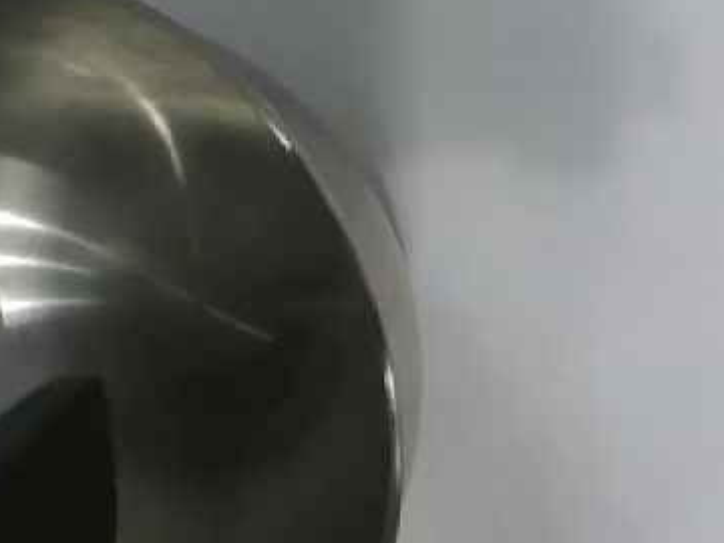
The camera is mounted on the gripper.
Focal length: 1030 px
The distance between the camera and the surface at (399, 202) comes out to 30.5 centimeters.
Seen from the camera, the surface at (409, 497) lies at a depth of 31.6 centimeters.
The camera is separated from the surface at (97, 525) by 12.2 centimeters.
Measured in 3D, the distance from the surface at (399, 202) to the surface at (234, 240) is 5.2 centimeters.
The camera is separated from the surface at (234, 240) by 31.7 centimeters.
